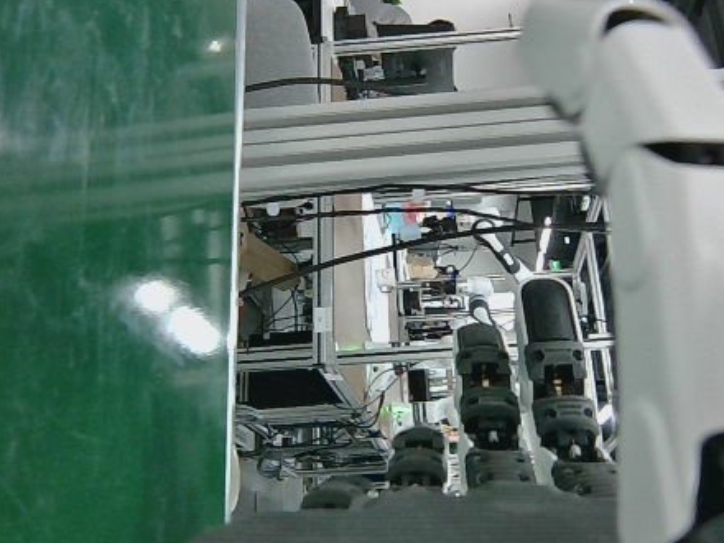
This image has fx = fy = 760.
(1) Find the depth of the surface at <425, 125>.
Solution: About 548 mm.
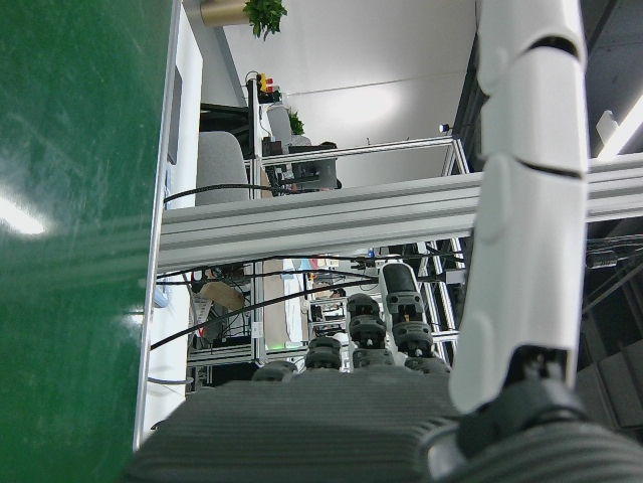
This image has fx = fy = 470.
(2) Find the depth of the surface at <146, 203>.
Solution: About 339 mm.
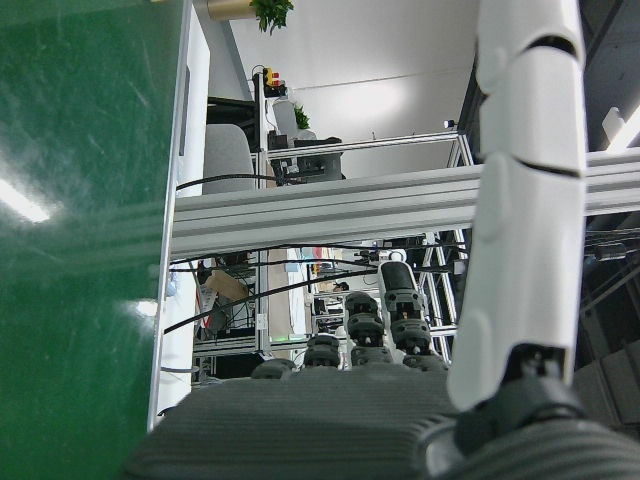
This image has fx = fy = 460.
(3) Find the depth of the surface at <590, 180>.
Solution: About 484 mm.
